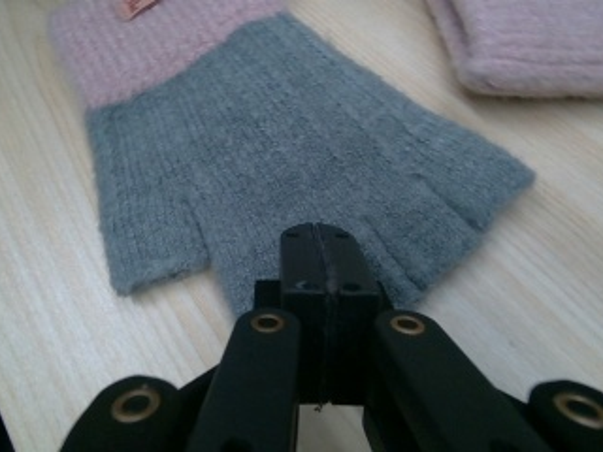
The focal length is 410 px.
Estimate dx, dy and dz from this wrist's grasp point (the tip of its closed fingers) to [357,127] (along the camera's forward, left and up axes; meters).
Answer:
(0.022, -0.017, 0.039)

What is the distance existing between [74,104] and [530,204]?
16.0 cm

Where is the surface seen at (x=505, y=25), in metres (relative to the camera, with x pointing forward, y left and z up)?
(0.123, -0.059, 0.058)

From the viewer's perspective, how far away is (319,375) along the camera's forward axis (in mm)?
76

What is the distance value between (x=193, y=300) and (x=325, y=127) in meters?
0.069

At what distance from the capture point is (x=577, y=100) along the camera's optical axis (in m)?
0.139

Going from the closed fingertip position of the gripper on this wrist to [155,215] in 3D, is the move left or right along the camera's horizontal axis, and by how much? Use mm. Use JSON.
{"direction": "left", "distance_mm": 47}

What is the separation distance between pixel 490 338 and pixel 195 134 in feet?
0.357

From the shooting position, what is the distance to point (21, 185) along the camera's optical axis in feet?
0.447

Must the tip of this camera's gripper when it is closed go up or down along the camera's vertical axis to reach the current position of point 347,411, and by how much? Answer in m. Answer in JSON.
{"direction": "down", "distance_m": 0.037}

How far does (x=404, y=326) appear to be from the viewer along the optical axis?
0.072m

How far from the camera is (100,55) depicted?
0.518 ft

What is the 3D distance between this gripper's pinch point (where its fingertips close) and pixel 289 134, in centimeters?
4.3

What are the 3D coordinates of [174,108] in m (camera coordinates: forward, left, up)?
(0.144, 0.046, 0.042)

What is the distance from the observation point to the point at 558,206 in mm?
125

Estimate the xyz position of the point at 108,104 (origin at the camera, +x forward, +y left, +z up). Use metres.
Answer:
(0.147, 0.072, 0.045)

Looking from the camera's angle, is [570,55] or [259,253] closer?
[259,253]

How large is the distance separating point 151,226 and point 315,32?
9.5 cm

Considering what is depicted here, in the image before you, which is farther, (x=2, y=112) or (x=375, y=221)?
(x=2, y=112)

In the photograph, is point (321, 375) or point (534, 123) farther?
point (534, 123)

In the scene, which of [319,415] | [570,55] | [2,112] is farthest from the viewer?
[2,112]

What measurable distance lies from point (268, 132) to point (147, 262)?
0.186 feet

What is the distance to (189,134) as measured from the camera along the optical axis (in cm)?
13.8

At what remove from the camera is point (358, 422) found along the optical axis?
10.0cm

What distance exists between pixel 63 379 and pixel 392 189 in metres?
0.105

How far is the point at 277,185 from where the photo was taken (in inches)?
4.97

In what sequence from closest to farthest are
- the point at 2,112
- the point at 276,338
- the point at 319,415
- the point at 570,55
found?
the point at 276,338
the point at 319,415
the point at 570,55
the point at 2,112
